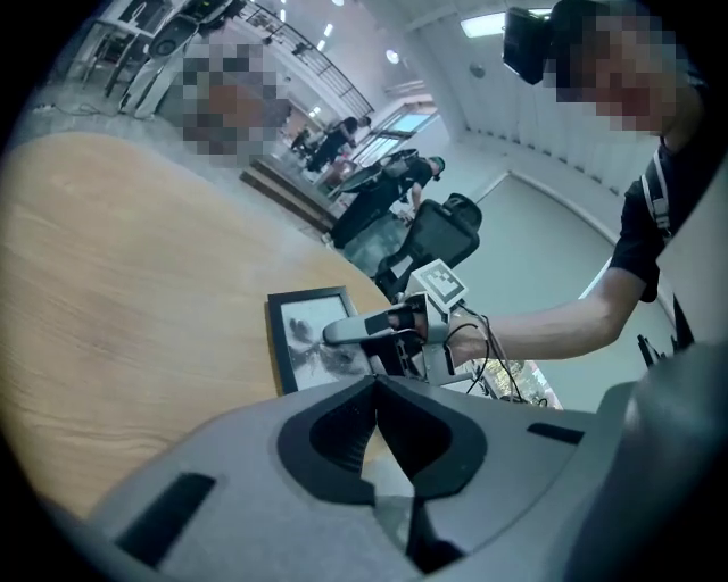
Q1. Would pixel (370,240) be more than 500 cm from the camera in this shot? Yes or no?
A1. no

Q2. What is the depth value of pixel (427,257)?
A2. 105.1 cm

Q3. what depth is pixel (381,164) at
A3. 151.5 cm

Q4. Could you check which is nearer to the camera, pixel (258,313) or pixel (495,289)?
A4. pixel (258,313)

